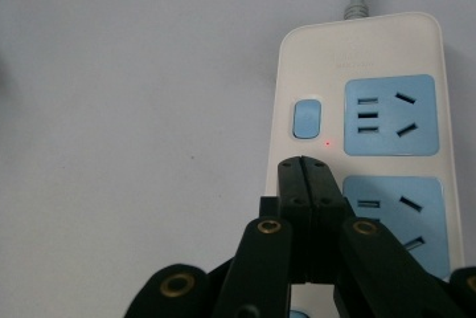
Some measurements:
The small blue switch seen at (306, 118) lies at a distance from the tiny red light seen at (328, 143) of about 15 millimeters.
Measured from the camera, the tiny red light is 116 millimeters away.
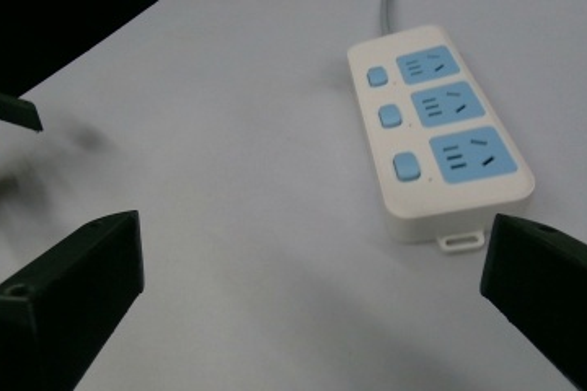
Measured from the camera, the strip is 200 millimeters away.
